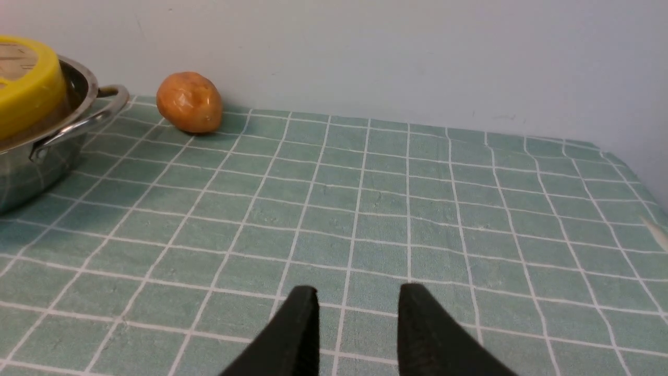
The pot at column 31, row 161 is less than 55 centimeters from camera, true?
Yes.
For the point at column 329, row 230 and the point at column 615, row 126, whose distance to the camera is larger?
The point at column 615, row 126.
Estimate the camera's range to the point at column 229, row 246. A rough figure will do.
~37 centimeters.
Tell me the distance between the camera and the point at column 284, row 55. A rough figure will do.
~54 centimeters.
How far are the pot at column 31, row 161 and the point at column 284, row 55 from each other? A rough figure will do.
~28 centimeters.
The point at column 567, row 145 further away than the point at column 224, row 266?
Yes.
Distance from camera to the point at column 441, row 66: does it exceed 20 centimeters?
Yes.
Determine the distance from the point at column 224, row 266 to the point at column 567, row 145. A rough figure will do.
~42 centimeters.
